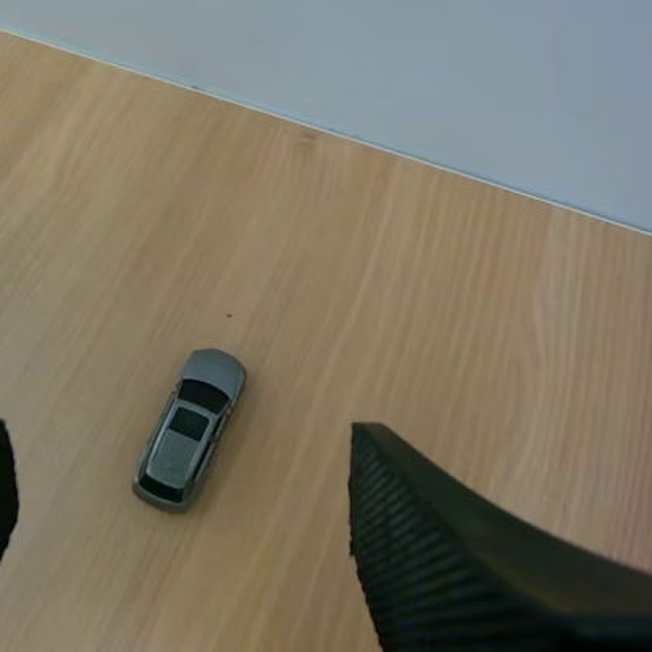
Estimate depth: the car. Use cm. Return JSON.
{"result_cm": 23.5}
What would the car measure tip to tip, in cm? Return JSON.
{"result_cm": 6.6}
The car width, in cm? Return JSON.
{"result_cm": 2.5}
